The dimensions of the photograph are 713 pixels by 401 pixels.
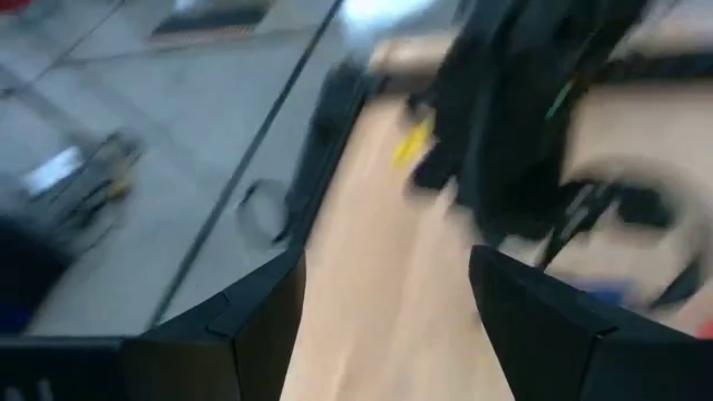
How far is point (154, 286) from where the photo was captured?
178.9 cm

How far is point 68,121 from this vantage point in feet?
10.15

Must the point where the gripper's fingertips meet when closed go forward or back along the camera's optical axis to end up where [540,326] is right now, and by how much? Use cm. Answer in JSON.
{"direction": "back", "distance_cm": 3.7}

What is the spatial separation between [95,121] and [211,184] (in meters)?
1.78

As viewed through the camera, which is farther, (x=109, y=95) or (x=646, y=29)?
(x=109, y=95)

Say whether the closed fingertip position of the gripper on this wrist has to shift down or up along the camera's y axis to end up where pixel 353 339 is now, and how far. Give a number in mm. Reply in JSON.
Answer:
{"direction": "down", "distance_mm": 144}

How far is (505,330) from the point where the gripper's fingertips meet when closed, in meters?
0.04

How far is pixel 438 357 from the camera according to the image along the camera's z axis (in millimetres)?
395

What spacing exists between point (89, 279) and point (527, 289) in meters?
2.47

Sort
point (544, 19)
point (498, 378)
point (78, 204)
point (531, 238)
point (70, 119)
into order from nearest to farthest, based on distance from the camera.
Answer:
1. point (544, 19)
2. point (531, 238)
3. point (498, 378)
4. point (78, 204)
5. point (70, 119)

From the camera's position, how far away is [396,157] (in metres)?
0.58

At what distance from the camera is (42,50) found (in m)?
3.92

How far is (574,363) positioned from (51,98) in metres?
4.82

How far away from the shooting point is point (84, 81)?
3597 mm

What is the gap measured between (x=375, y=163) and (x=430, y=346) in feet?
0.98

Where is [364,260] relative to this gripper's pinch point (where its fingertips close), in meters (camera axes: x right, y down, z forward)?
(-0.002, 0.057, 0.382)

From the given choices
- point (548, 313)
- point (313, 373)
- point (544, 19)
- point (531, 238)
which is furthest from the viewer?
point (313, 373)

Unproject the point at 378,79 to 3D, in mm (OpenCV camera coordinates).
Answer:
(36, -237, 684)

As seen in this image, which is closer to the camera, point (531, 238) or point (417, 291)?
point (531, 238)

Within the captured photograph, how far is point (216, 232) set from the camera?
1.87 m

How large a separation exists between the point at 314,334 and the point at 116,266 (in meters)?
1.99

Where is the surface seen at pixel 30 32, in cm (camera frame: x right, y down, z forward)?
(-354.7, -185.0, 386.2)

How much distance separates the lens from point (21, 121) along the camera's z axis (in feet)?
9.23

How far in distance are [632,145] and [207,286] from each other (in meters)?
1.68

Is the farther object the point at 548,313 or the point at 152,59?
the point at 152,59

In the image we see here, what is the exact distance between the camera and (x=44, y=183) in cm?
242.3

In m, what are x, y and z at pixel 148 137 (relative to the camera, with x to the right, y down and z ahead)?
(-1.550, -0.491, 2.638)
